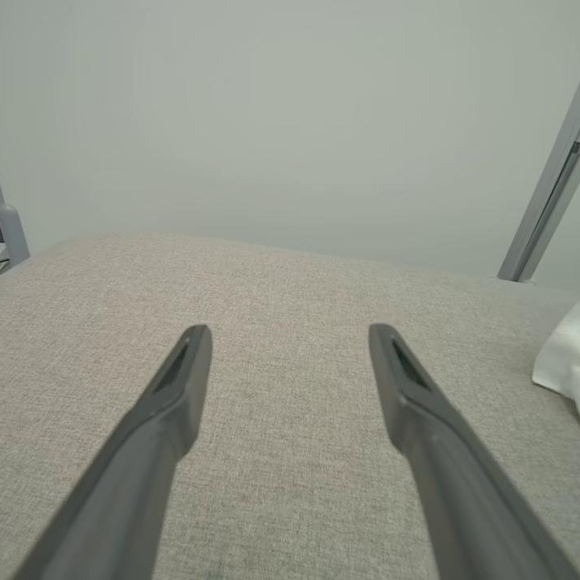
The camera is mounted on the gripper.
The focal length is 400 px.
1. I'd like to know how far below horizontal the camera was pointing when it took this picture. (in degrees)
31 degrees
